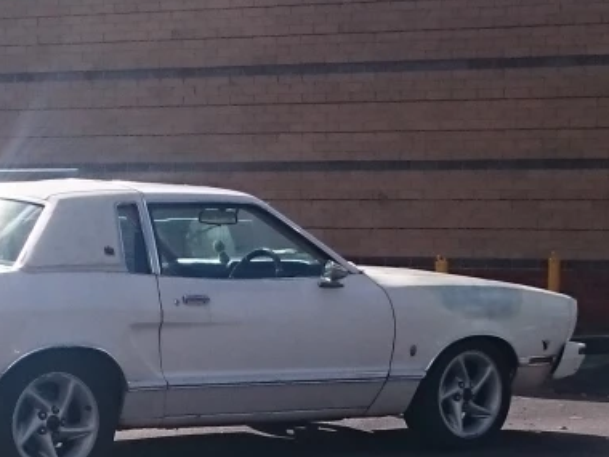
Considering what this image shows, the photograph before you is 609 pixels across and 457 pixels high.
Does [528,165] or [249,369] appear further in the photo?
[528,165]

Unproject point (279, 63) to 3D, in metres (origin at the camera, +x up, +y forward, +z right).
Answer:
(1.60, 15.40, -0.24)

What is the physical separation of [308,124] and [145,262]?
25.1 ft

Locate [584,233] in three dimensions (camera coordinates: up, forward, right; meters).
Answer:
(-0.04, 14.45, 2.50)

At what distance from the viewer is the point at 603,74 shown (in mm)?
14322

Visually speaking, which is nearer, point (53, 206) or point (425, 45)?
point (53, 206)

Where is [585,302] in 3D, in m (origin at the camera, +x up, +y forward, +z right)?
(-0.66, 14.39, 2.50)

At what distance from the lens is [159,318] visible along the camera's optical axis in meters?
7.69

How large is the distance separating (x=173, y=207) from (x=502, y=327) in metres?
2.05

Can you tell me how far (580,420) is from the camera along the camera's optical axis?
33.9 feet

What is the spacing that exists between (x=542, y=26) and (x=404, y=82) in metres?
1.37

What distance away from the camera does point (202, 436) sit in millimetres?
9264

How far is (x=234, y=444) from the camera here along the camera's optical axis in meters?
9.02

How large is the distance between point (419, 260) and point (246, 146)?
2.07 meters

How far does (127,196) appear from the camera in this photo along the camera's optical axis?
7.97 meters

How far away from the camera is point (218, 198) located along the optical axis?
8.33m

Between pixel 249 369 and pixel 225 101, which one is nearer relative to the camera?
pixel 249 369

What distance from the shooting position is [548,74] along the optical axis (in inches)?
571

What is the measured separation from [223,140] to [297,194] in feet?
3.02

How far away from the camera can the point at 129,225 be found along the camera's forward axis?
790 centimetres

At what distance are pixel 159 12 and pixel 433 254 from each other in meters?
3.64
